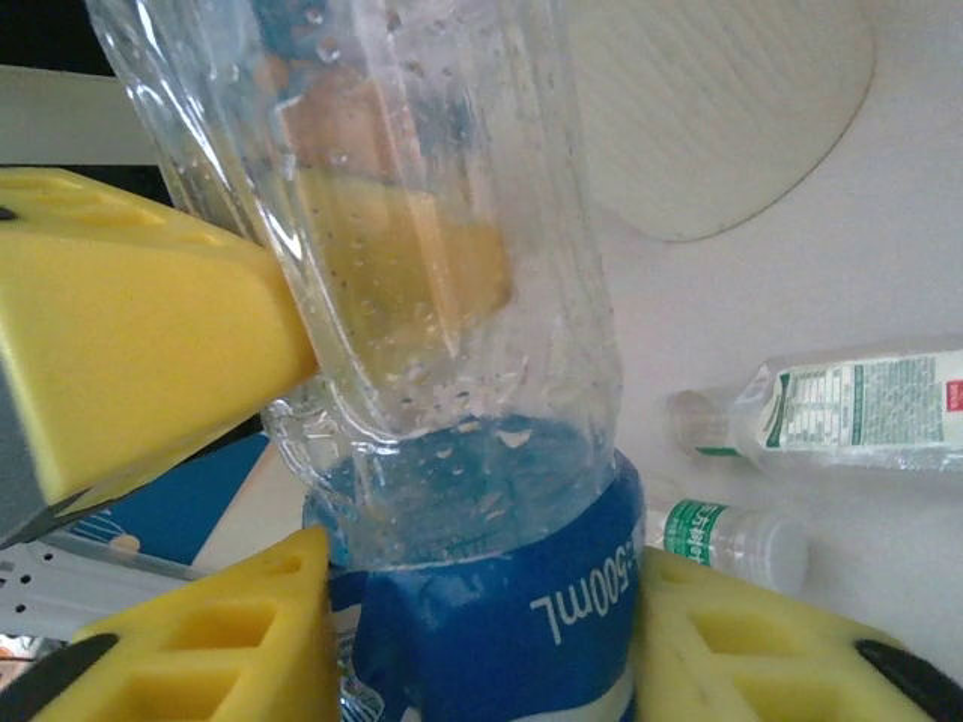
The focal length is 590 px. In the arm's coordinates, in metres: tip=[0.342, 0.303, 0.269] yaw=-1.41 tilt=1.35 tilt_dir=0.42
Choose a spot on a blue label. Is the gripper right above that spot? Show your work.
Blue label: at (497, 617)
Spot straight below the gripper: (487, 572)
Offset right in the image ~ 0.019 m
Offset up in the image ~ -0.016 m
Image right, in the arm's axes = (cos(yaw), sin(yaw)) = (cos(-1.41), sin(-1.41)) = (0.160, -0.987)
Image up, in the arm's axes = (-sin(yaw), cos(yaw)) = (0.987, 0.160)
Move = offset right * image right + offset up * image up = 0.019 * (0.160, -0.987) + (-0.016) * (0.987, 0.160) = (-0.013, -0.021) m
Target = tip + move = (0.342, 0.303) + (-0.013, -0.021) = (0.329, 0.282) m
Distance to move = sqrt((-0.013)**2 + (-0.021)**2) = 0.025 m
Lined up (within 0.02 m)? 0.025 >= 0.02, so no
